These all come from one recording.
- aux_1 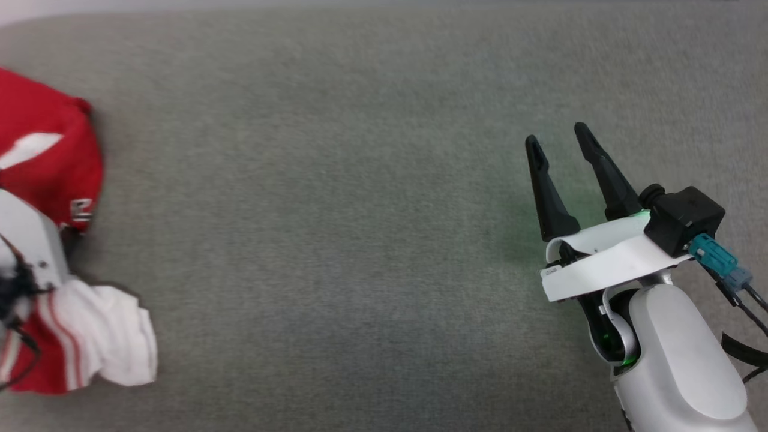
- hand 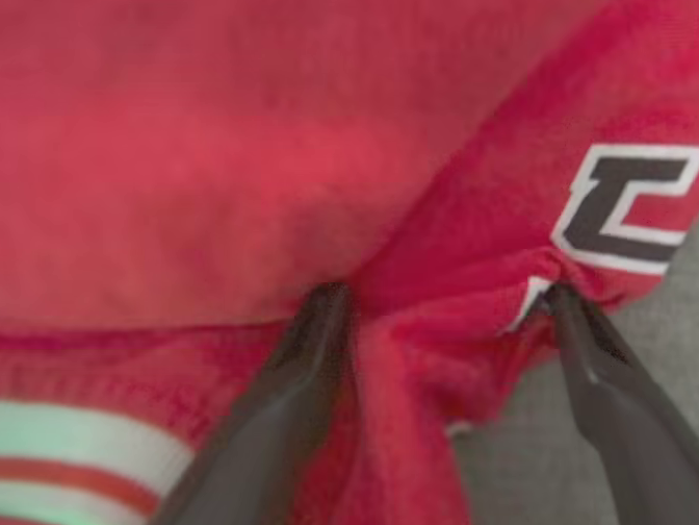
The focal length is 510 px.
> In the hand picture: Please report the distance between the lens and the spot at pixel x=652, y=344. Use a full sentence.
The spot at pixel x=652, y=344 is at a depth of 85 mm.
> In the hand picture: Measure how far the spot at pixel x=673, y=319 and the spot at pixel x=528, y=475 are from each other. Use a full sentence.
The estimated distance from the spot at pixel x=528, y=475 to the spot at pixel x=673, y=319 is 41 mm.
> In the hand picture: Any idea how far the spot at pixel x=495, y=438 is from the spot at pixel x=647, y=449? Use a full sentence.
The segment joining the spot at pixel x=495, y=438 and the spot at pixel x=647, y=449 has a length of 36 mm.
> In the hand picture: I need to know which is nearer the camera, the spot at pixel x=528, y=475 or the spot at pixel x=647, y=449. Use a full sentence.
Between the spot at pixel x=647, y=449 and the spot at pixel x=528, y=475, the nearer to the camera turns out to be the spot at pixel x=647, y=449.
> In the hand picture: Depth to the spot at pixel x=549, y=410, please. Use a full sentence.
The distance from the camera to the spot at pixel x=549, y=410 comes out to 92 mm.
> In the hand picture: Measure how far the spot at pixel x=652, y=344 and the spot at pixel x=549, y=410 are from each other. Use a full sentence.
Taking depth into account, the spot at pixel x=652, y=344 and the spot at pixel x=549, y=410 are 23 mm apart.
